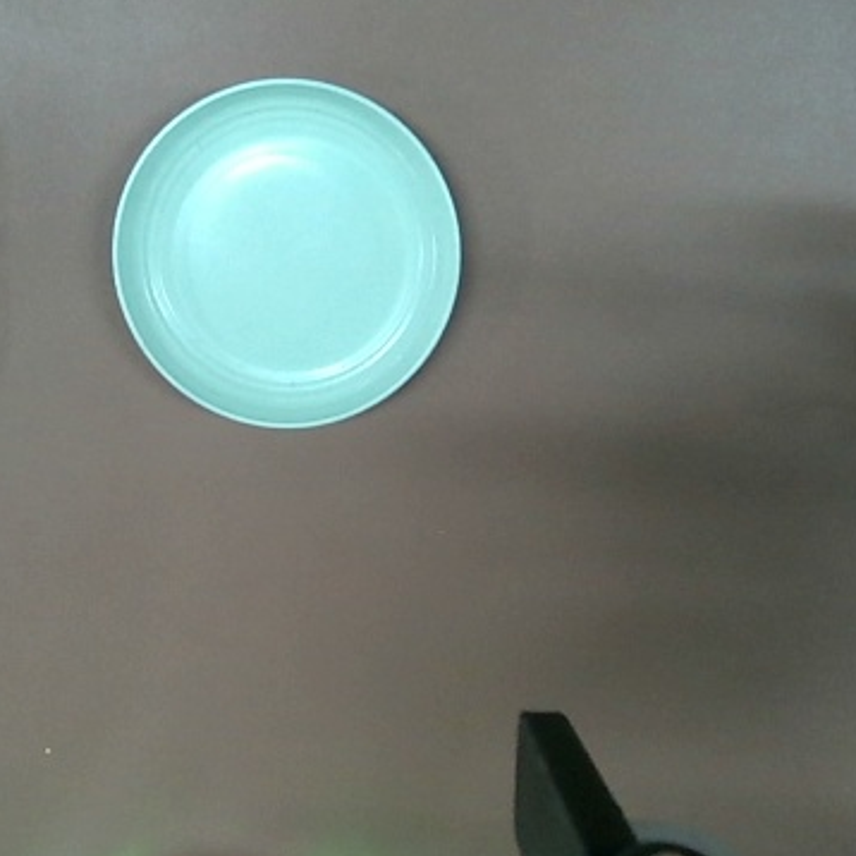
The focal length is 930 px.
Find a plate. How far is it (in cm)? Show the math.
Pixel: (288, 235)
Edges: (163, 130), (410, 377)
Span in pixels = √((410 - 163)² + (377 - 130)²) = 349 px
Actual span ≈ 19.9 cm
Depth = focal length × actual span / span in pixels = 930 × 19.9 / 349 = 53.0 cm
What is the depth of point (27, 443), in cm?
59.5
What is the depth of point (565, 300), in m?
0.554
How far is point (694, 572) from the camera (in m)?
0.603
